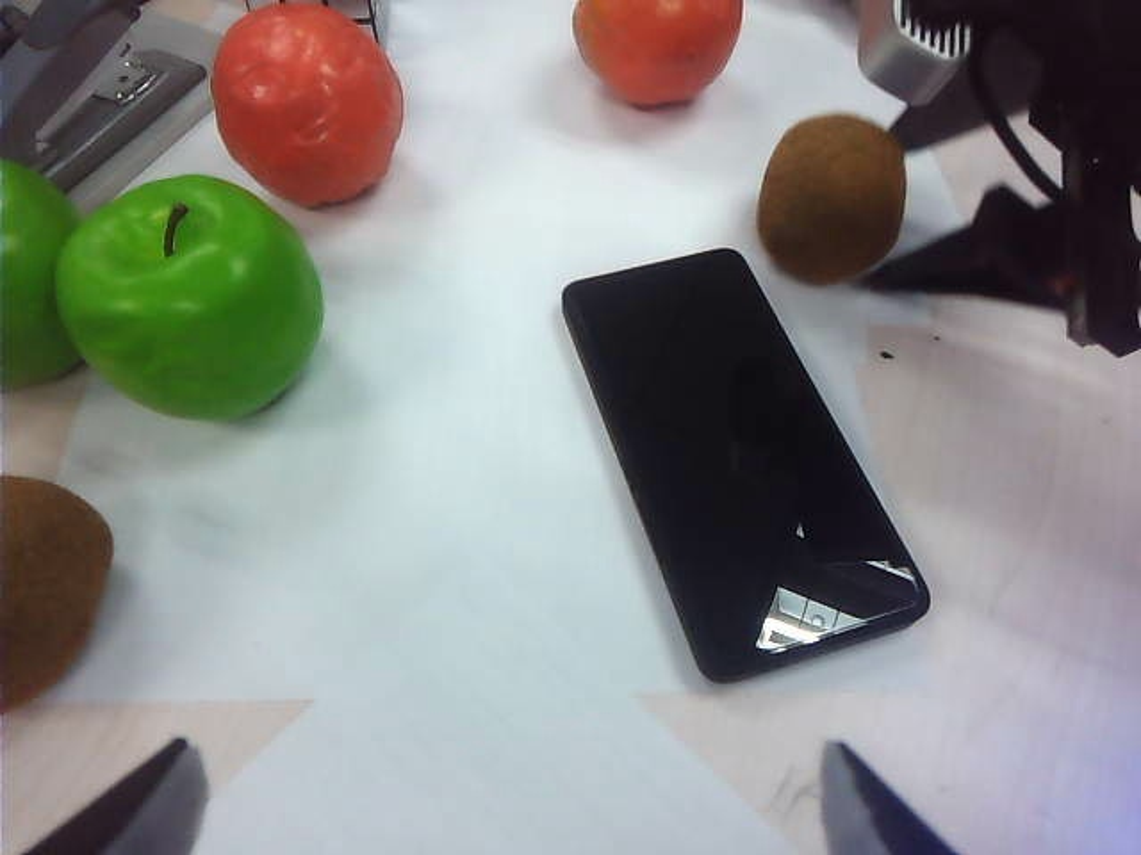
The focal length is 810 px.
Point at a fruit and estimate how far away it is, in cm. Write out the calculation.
Position in the image: (188, 289)
Edges: (116, 386), (268, 207)
Apparent size = √((268 - 116)² + (386 - 207)²) = 235 px
True size ≈ 7.7 cm
Depth = focal length · true size / apparent size = 810 · 7.7 / 235 = 26.5 cm
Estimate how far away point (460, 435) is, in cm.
30.3
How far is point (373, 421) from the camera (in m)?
0.30
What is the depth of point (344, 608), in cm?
26.8
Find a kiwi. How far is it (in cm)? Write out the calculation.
Position in the image: (833, 187)
Edges: (831, 114), (831, 282)
Apparent size = 282 - 114 = 168 px
True size ≈ 6.5 cm
Depth = focal length · true size / apparent size = 810 · 6.5 / 168 = 31.3 cm
